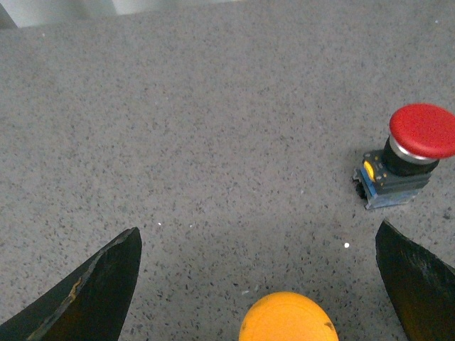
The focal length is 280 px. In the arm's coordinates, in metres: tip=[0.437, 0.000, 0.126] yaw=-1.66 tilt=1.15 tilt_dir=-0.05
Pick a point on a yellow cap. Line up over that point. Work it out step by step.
Yellow cap: at (281, 316)
Where the gripper would land: (250, 298)
Gap right in the picture: about 0.010 m
Gap up in the picture: about -0.023 m
Picture right, in the arm's axes = (cos(yaw), sin(yaw)) = (cos(-1.66), sin(-1.66)) = (-0.089, -0.996)
Picture up, in the arm's axes = (-sin(yaw), cos(yaw)) = (0.996, -0.089)
Move = gap right * picture right + gap up * picture up = 0.010 * (-0.089, -0.996) + (-0.023) * (0.996, -0.089) = (-0.024, -0.008) m
New position = tip + move = (0.437, 0.000) + (-0.024, -0.008) = (0.413, -0.008) m
Distance to move = sqrt((-0.024)^2 + (-0.008)^2) = 0.025 m
Lined up before the move (within 0.02 m)? 0.025 >= 0.02, so no
